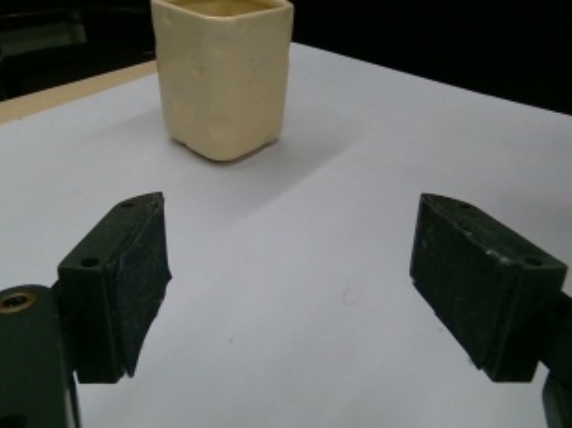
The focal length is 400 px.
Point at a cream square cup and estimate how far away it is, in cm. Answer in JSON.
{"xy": [222, 37], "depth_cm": 25.1}
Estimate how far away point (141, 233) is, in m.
0.09
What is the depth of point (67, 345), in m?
0.07
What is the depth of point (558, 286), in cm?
7.3
